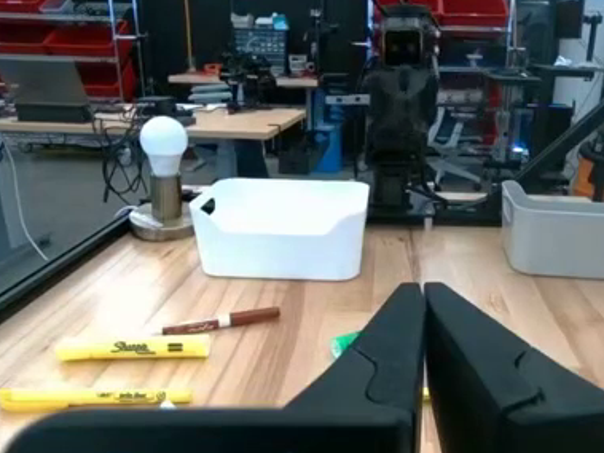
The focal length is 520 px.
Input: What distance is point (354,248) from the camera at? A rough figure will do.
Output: 58 cm
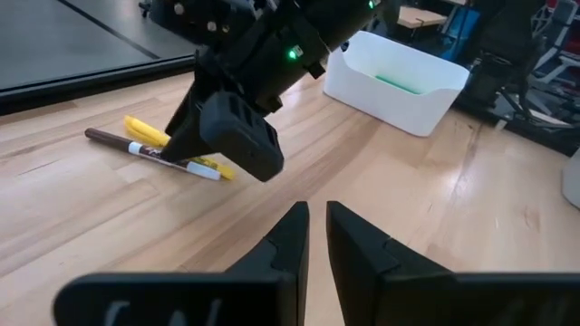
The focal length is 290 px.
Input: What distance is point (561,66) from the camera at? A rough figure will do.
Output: 285 cm
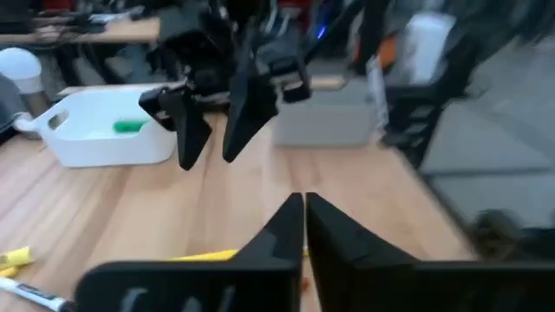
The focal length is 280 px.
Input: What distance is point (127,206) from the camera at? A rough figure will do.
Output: 40 cm
